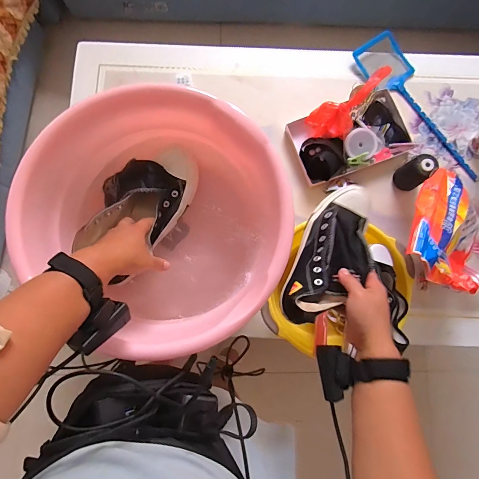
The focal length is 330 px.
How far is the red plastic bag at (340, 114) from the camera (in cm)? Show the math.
Endpoints: (305, 124), (391, 70)
Physical size ≈ 25.1 cm
Apparent size = sqrt((391 - 305)^2 + (124 - 70)^2) = 102 px
Distance = focal length * physical size / apparent size = 330 * 25.1 / 102 = 81.2 cm
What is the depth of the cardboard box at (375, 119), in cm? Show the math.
Endpoints: (298, 157), (400, 117)
Physical size ≈ 28.7 cm
Apparent size = sqrt((400 - 298)^2 + (157 - 117)^2) = 110 px
Distance = focal length * physical size / apparent size = 330 * 28.7 / 110 = 86.1 cm
